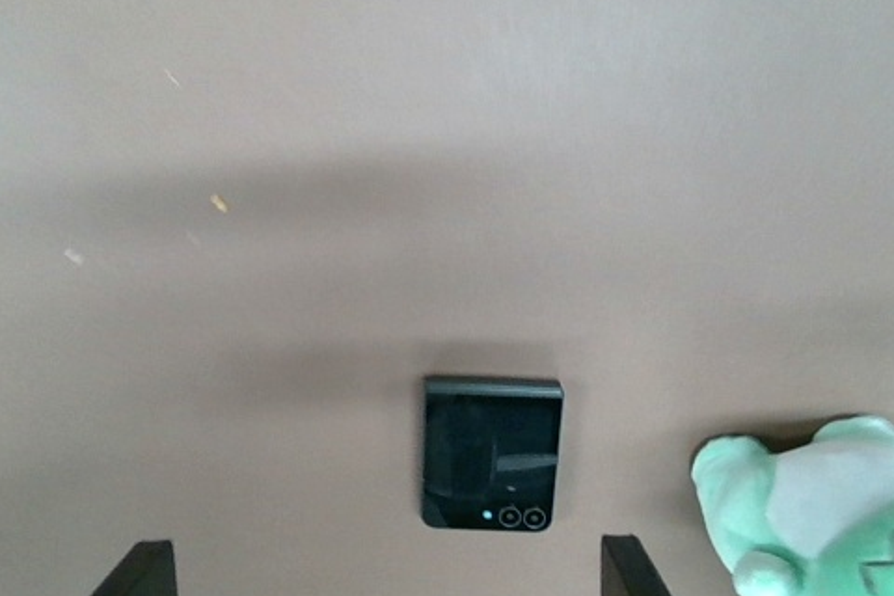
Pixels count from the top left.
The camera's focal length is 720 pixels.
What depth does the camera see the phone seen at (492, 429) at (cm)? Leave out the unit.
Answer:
35.8
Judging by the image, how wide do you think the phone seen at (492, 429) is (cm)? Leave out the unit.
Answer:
6.6
